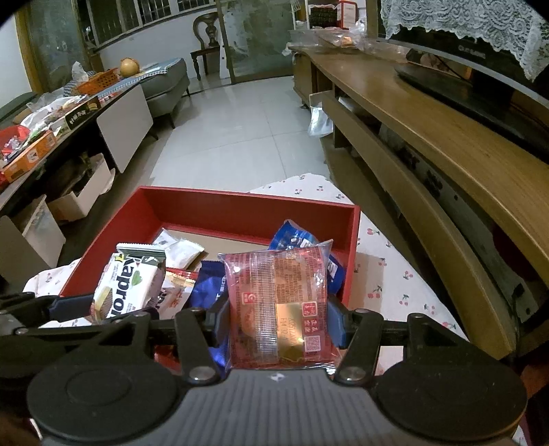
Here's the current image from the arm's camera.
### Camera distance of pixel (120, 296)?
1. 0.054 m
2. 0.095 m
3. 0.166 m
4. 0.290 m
3

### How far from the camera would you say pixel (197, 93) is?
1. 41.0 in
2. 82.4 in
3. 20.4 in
2

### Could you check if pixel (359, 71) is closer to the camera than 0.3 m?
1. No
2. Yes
1

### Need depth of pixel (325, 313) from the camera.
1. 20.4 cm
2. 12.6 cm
2

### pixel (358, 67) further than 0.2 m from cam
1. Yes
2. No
1

